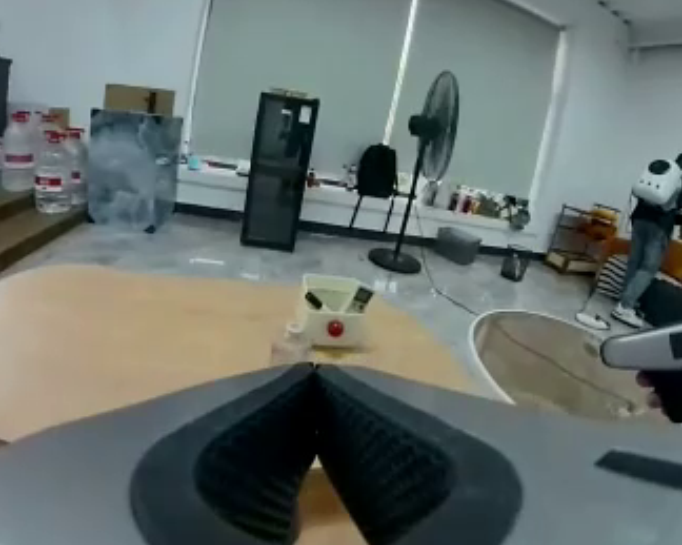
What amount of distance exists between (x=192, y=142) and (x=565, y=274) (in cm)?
398.8

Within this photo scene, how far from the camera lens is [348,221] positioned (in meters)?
2.827

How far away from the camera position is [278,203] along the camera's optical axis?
2.094 m

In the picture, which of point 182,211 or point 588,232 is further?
point 588,232

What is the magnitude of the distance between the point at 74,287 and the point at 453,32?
3400 mm

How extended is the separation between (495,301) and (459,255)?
70.5cm

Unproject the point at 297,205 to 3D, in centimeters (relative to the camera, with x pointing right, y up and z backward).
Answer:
(-29.5, 45.9, -212.7)

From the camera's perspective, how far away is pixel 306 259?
7.248 ft

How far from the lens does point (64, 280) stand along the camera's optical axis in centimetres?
58.9

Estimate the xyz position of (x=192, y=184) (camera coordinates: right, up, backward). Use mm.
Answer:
(-1248, 716, -2418)

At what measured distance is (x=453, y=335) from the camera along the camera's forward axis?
1693 mm

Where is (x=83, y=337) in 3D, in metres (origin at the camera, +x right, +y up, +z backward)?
(-0.455, -0.137, -0.476)

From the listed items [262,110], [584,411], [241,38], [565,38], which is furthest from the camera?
[565,38]

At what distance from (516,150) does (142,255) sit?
3580mm

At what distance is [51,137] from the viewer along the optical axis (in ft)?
4.775

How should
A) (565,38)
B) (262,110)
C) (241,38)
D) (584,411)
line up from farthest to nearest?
(565,38) → (241,38) → (262,110) → (584,411)

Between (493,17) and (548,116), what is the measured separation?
124.7 centimetres

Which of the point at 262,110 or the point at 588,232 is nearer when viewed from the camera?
the point at 262,110

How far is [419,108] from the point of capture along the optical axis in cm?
269.1

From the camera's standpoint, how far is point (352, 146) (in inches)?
107.95

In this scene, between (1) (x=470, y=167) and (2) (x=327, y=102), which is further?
(1) (x=470, y=167)

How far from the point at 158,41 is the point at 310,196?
6.037ft

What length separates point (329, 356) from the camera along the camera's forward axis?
2.027ft
